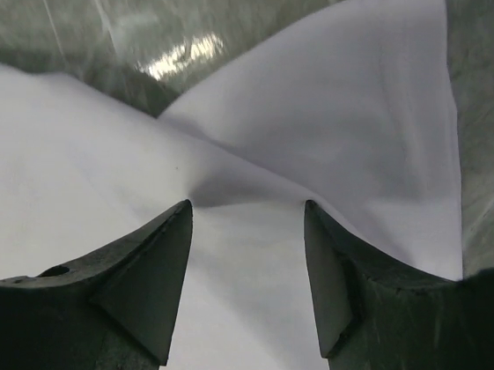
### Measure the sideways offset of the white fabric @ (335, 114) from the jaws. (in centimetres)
3.5 right

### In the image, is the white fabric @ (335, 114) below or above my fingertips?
above

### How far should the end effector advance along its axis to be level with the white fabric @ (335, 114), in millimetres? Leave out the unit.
23

